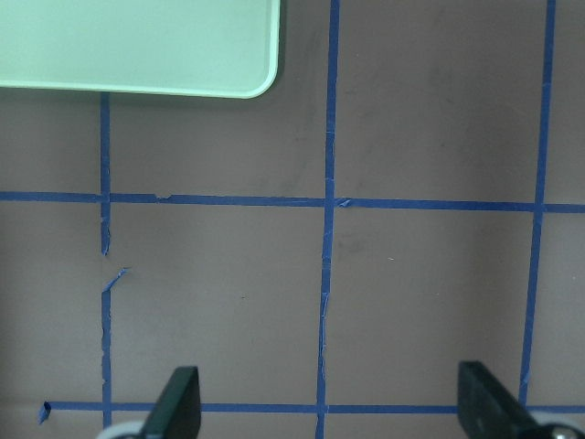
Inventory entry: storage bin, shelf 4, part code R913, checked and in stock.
Could you estimate how far pixel (191, 48) is from the camera? Report lengths in m.
0.444 m
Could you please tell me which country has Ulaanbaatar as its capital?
Ulaanbaatar is the capital of Mongolia.
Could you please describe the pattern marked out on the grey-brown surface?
A grid of blue lines
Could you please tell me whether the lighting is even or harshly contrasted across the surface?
Fairly even and soft
At what distance from the camera does pixel (472, 282) appear? Report lengths in m.
0.481 m
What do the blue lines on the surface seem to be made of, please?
They seem to be made of thin strips of adhesive tape.
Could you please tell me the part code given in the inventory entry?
The part code in the entry is R913.
Distance from camera to the pale-green rectangular tray near (136, 46): does it exceed 0.2 m? Answer yes or no.
Yes
